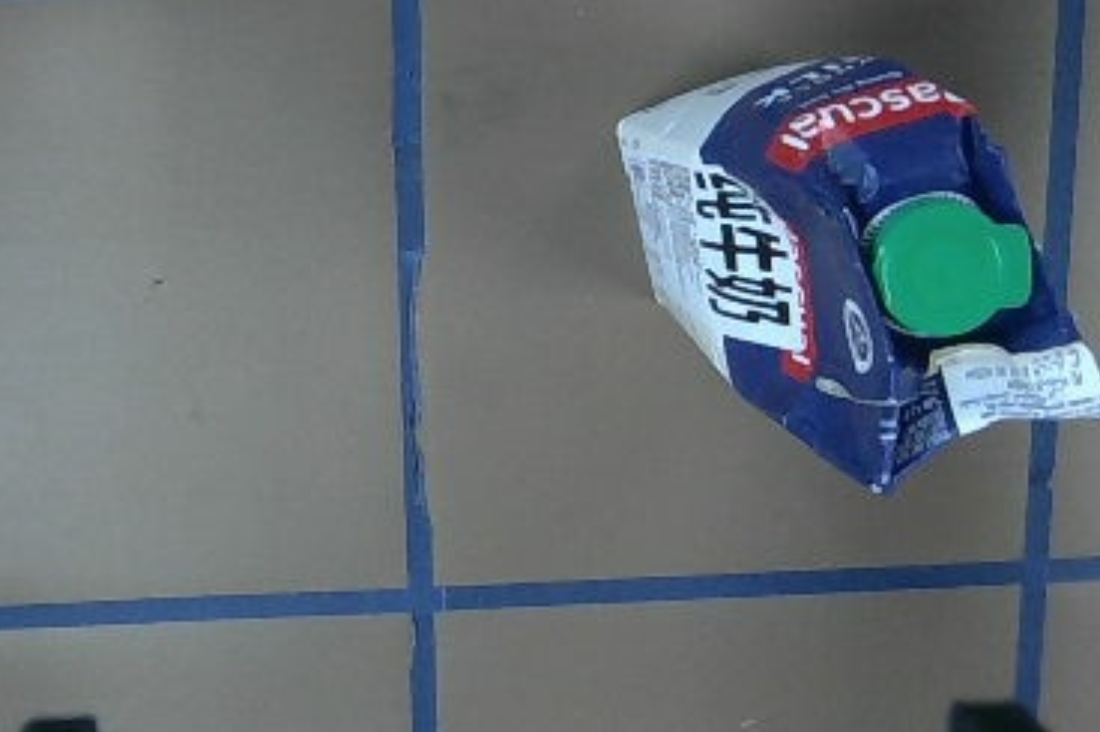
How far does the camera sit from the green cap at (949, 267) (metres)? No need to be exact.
0.31 metres

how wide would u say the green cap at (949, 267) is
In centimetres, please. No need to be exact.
3 centimetres

